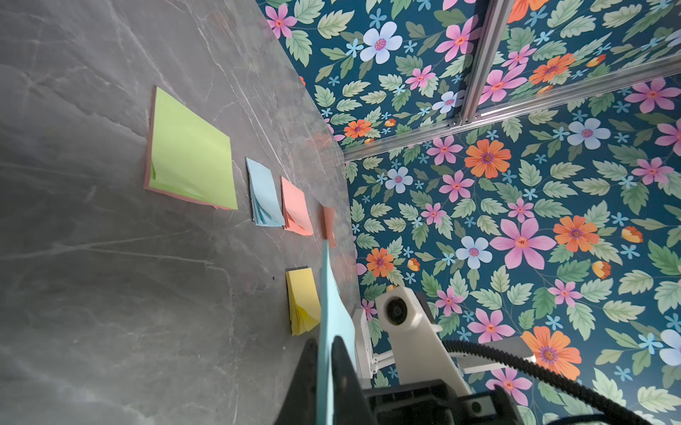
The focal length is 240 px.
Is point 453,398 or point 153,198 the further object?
point 153,198

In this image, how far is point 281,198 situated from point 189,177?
0.161m

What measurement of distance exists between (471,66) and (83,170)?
2.420 ft

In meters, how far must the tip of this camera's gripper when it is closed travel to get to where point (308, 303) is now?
0.258

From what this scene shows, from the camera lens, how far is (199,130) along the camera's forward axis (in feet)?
0.692

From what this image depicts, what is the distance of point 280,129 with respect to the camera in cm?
38.1

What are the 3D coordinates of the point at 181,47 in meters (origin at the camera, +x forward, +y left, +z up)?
(0.213, 0.133, 0.140)

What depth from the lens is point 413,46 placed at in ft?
1.717

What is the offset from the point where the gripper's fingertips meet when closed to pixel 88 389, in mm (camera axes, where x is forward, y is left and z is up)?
(22, 119, -31)

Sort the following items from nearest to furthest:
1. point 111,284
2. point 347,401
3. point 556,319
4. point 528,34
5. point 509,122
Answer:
point 347,401 < point 111,284 < point 528,34 < point 556,319 < point 509,122

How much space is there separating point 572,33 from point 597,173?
338 millimetres

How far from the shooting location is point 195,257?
19.0 cm

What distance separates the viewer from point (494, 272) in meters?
0.667

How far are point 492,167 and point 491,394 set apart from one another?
2.400 feet

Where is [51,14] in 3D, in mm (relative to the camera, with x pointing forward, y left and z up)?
(129, 151, 103)

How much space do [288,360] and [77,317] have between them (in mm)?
221

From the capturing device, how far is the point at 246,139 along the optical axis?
11.27 inches

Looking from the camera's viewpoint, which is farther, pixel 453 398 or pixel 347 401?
pixel 453 398

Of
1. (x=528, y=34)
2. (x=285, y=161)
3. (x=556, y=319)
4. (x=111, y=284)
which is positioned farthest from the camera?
(x=556, y=319)

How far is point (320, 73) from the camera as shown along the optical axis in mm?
554

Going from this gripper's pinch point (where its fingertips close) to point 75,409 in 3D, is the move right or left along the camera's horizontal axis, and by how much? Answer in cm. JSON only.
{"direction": "left", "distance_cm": 12.0}

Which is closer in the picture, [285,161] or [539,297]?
[285,161]

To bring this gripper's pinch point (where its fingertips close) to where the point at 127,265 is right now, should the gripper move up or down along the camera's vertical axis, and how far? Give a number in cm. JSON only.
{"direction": "up", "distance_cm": 2.1}

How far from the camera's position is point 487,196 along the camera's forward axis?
0.706m

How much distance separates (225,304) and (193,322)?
0.033 m

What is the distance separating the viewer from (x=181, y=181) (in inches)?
7.07

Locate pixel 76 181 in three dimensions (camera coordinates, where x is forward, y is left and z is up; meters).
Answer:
(0.127, 0.135, 0.017)
